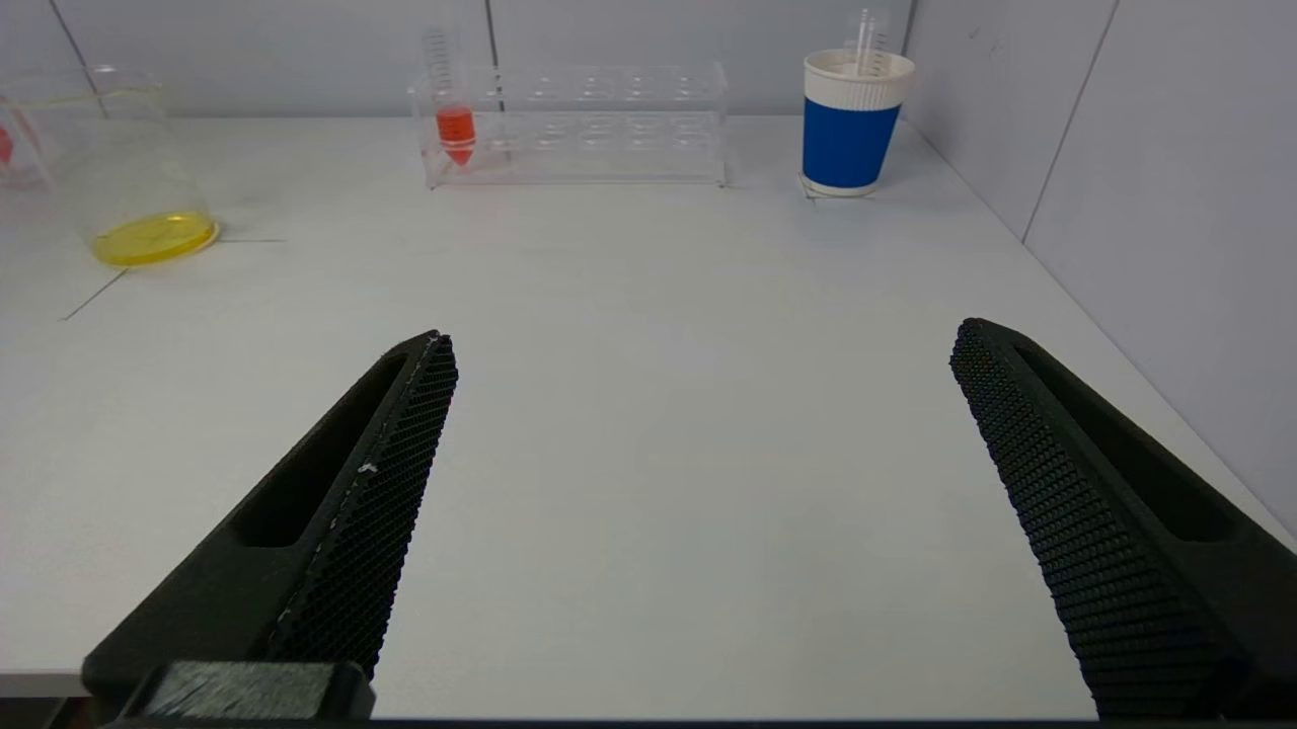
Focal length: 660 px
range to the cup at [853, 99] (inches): 17.7
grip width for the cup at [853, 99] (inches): 2.5
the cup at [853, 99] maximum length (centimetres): 8.8
